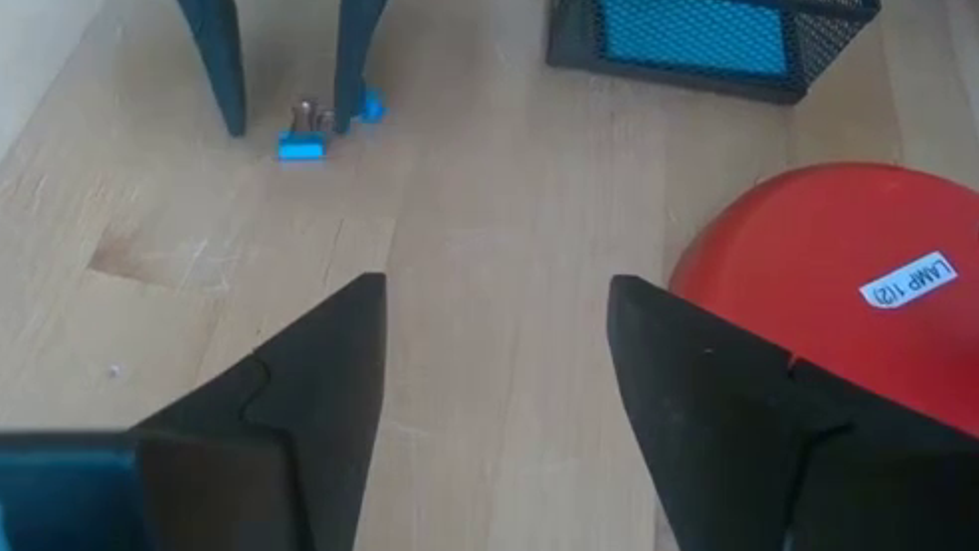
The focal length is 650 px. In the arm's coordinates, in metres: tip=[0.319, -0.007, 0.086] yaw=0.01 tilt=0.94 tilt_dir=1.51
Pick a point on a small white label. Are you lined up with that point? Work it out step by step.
Small white label: at (928, 273)
Where the gripper would land if lowered vertically: (431, 453)
Error right in the picture: about 0.153 m
Error up in the picture: about 0.049 m
Picture right, in the arm's axes = (cos(yaw), sin(yaw)) = (cos(0.01), sin(0.01)) = (1.000, 0.010)
Picture up, in the arm's axes = (-sin(yaw), cos(yaw)) = (-0.010, 1.000)
Move = error right * picture right + error up * picture up = 0.153 * (1.000, 0.010) + 0.049 * (-0.010, 1.000) = (0.153, 0.051) m
Goal = tip + move = (0.319, -0.007) + (0.153, 0.051) = (0.472, 0.044) m
Distance to move = sqrt(0.153^2 + 0.051^2) = 0.161 m
Lined up (within 0.02 m)? 0.161 >= 0.02, so no
